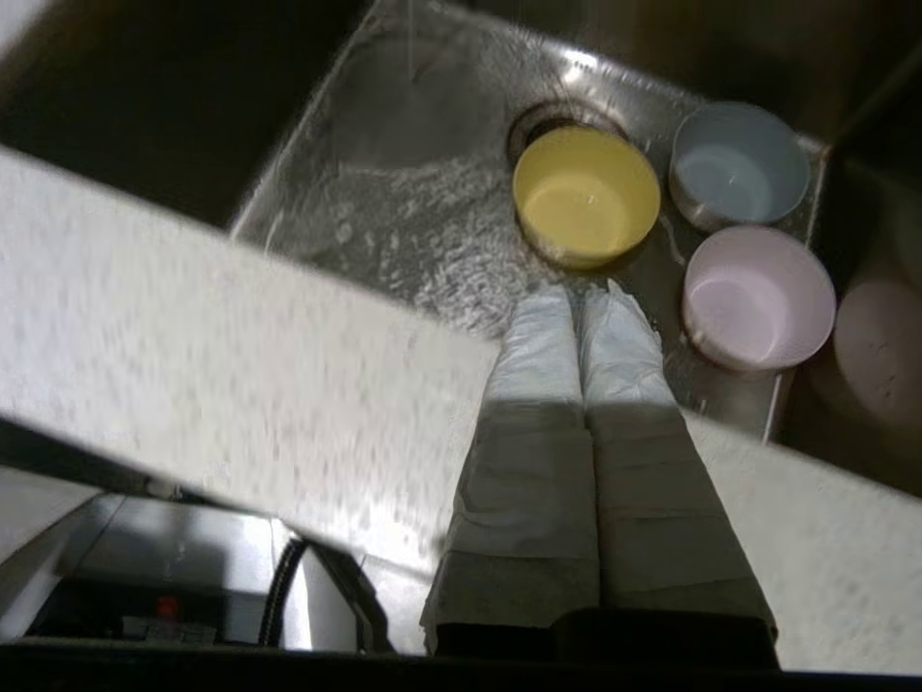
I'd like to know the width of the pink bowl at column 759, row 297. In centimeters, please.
10.4 cm
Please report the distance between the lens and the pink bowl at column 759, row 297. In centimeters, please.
46.1 cm
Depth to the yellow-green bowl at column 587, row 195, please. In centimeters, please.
49.4 cm
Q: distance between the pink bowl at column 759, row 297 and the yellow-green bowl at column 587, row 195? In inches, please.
6.0 in
